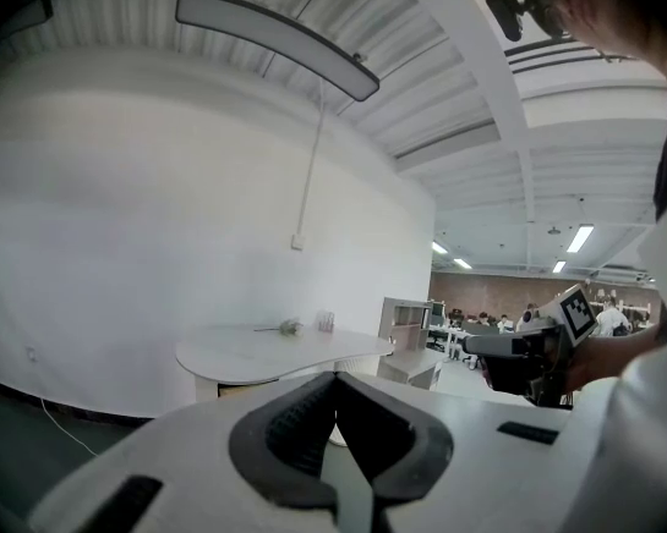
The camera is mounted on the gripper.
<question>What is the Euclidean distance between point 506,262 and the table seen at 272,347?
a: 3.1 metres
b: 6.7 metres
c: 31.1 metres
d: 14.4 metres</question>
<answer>b: 6.7 metres</answer>
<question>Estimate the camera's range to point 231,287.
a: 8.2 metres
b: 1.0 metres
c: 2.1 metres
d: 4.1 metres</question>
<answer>b: 1.0 metres</answer>
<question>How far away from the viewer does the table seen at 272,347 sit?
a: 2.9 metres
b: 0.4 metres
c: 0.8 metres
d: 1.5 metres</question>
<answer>c: 0.8 metres</answer>
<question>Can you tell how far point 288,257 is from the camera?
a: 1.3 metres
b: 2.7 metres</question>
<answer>a: 1.3 metres</answer>
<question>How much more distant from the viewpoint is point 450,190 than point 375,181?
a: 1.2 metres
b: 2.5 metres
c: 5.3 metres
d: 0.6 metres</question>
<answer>d: 0.6 metres</answer>
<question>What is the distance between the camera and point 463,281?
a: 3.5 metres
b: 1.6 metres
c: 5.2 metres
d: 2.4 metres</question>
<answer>c: 5.2 metres</answer>
